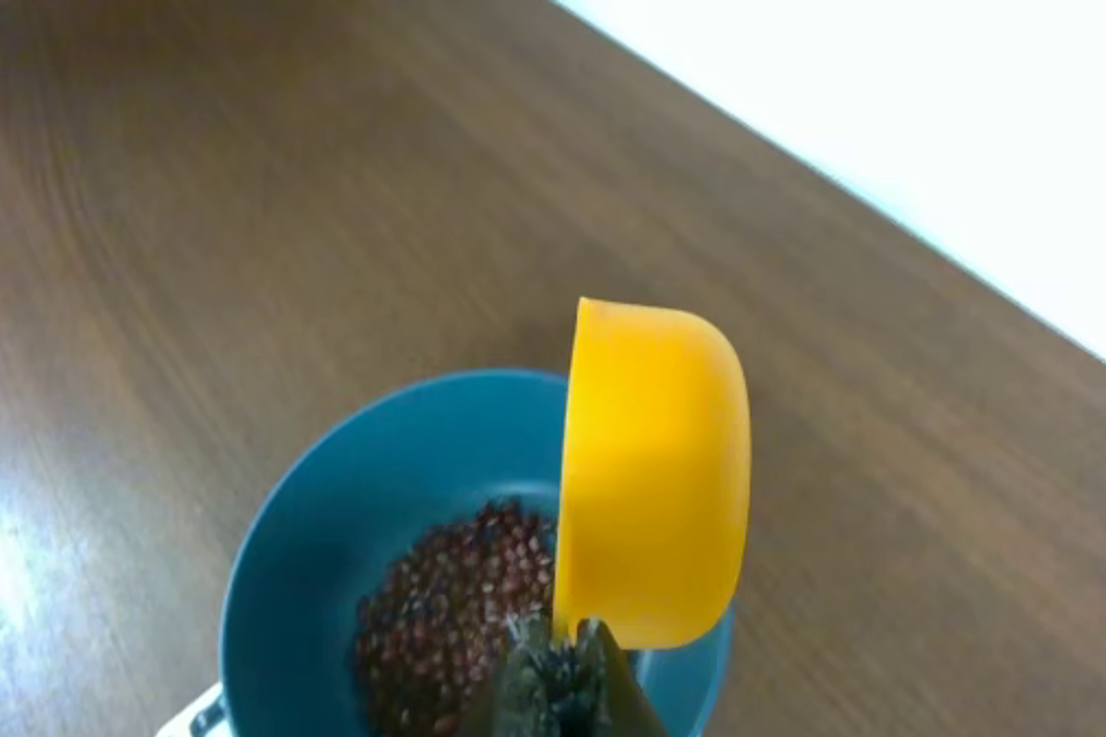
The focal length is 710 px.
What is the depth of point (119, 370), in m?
0.423
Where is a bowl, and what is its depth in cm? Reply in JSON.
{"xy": [453, 445], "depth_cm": 29.6}
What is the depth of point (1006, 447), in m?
0.358
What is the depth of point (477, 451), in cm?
30.1
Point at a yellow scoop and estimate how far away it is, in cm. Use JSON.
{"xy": [656, 438], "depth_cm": 10.7}
